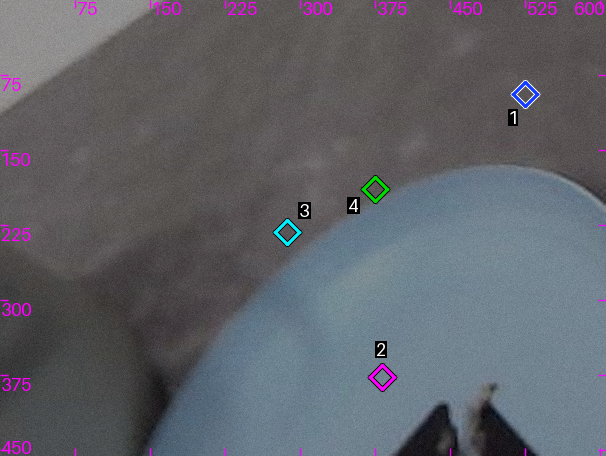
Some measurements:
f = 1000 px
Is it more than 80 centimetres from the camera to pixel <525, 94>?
No

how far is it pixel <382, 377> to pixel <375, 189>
Measured in 3D, the distance from pixel <382, 377> to pixel <375, 189> is 11.4 centimetres.

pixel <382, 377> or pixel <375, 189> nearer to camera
Checking pixel <382, 377> against pixel <375, 189>, the one with less depth is pixel <382, 377>.

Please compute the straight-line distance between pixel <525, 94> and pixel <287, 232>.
The 3D distance between pixel <525, 94> and pixel <287, 232> comes to 13.0 centimetres.

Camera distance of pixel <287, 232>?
In this image, the depth of pixel <287, 232> is roughly 46.8 centimetres.

